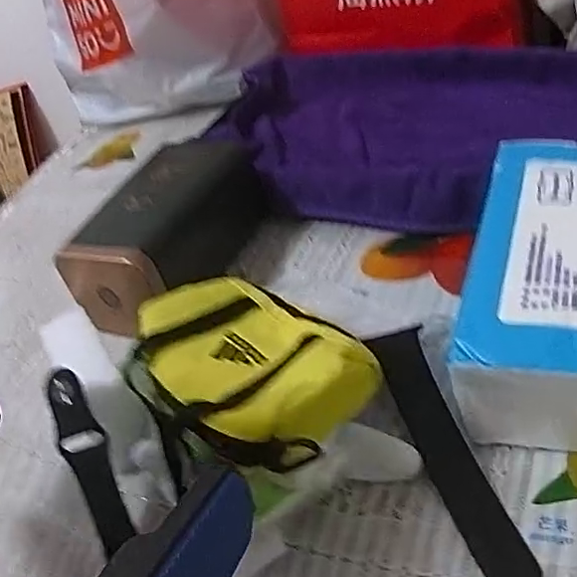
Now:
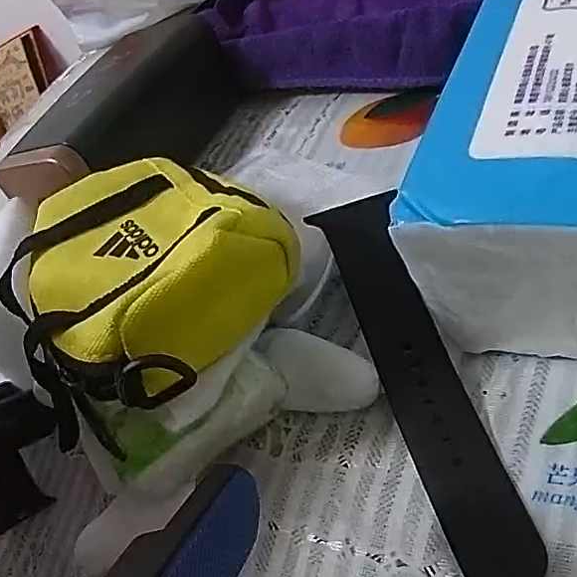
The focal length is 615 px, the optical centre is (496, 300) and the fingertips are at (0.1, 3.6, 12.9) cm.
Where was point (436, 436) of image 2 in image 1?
[465, 498]
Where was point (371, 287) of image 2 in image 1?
[412, 395]
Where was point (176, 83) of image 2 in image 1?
[220, 201]
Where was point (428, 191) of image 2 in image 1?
[475, 343]
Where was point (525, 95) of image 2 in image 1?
[532, 276]
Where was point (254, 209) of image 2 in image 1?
[347, 340]
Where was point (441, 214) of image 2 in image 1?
[484, 359]
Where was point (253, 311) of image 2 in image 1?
[348, 411]
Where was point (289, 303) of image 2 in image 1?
[360, 405]
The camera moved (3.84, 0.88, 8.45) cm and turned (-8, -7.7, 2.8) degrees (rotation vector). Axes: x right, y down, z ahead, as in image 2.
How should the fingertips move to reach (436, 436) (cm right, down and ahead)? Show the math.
Same point in image 1: (465, 498)
Lens distortion: small
Corrected for the turn = (465, 498) rotated by (8, 7.7, -2.8) degrees = (555, 406)
Disparity in x = 555 - 436 = 119 px
Pixels from centre = 555 - 496 = 59 px
Depth = (focal length * move right - pixels from centre * move ahead) / disparity = (615 * 3.84 - 59 * 8.45) / 119 = (2361.6 - 498.55) / 119 = 1863.05 / 119 = 15.7 cm
Right of the camera = (x - centre x) * depth / focal length = (436 - 496) * 15.7 / 615 = -1.5 cm
Down from the camera = (y - centre y) * depth / focal length = (436 - 300) * 15.7 / 615 = 3.5 cm
Offset = (right, down, depth) - fingertips = (-1.5, 3.5, 15.7) - (0.1, 3.6, 12.9) = (-1.6, -0.1, 2.8) cm
Would the fingertips close on that exact spot? no
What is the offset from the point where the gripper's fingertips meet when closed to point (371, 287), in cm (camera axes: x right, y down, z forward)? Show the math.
Same point in image 1: (412, 395)
Lens distortion: small
Corrected for the turn = (412, 395) rotated by (8, 7.7, -2.8) degrees = (498, 310)
Disparity in x = 498 - 371 = 127 px
Pixels from centre = 498 - 496 = 2 px
Depth = (focal length * move right - pixels from centre * move ahead) / disparity = (615 * 3.84 - 2 * 8.45) / 127 = (2361.6 - 16.9) / 127 = 2344.7 / 127 = 18.5 cm
Right of the camera = (x - centre x) * depth / focal length = (371 - 496) * 18.5 / 615 = -3.8 cm
Down from the camera = (y - centre y) * depth / focal length = (287 - 300) * 18.5 / 615 = -0.4 cm
Offset = (right, down, depth) - fingertips = (-3.8, -0.4, 18.5) - (0.1, 3.6, 12.9) = (-3.9, -4.0, 5.6) cm
Would the fingertips close on that exact spot? no
